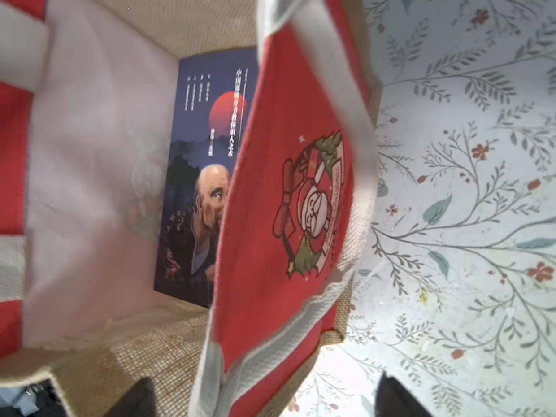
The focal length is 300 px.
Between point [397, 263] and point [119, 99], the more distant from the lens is point [397, 263].
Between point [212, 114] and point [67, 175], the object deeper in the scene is point [212, 114].
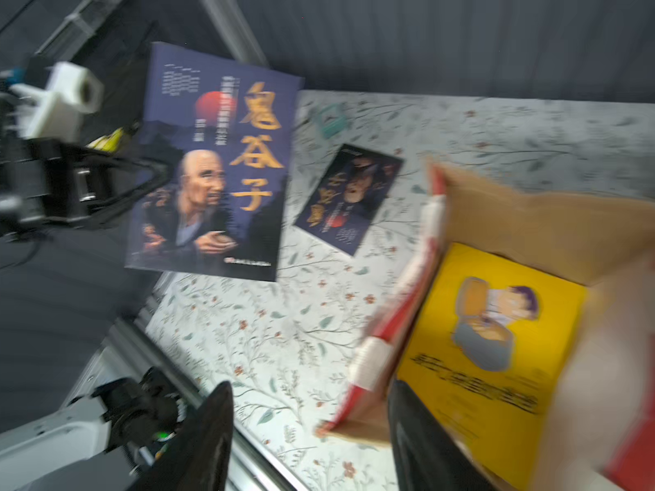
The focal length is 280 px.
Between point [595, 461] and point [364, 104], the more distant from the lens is point [364, 104].
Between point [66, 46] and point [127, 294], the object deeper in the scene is point [127, 294].
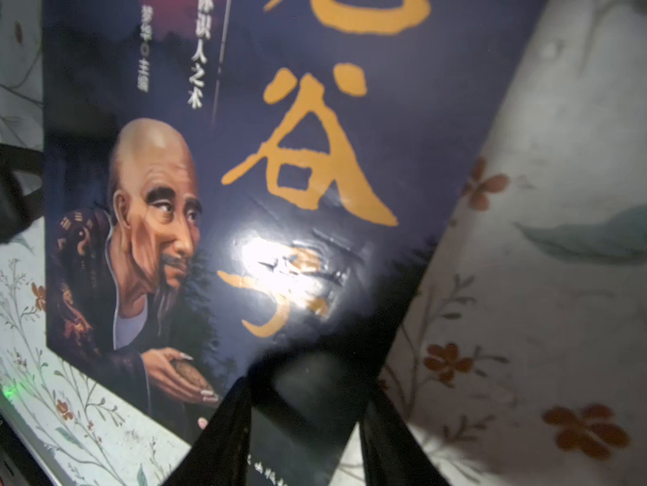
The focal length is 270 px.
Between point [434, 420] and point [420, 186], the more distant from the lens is point [434, 420].
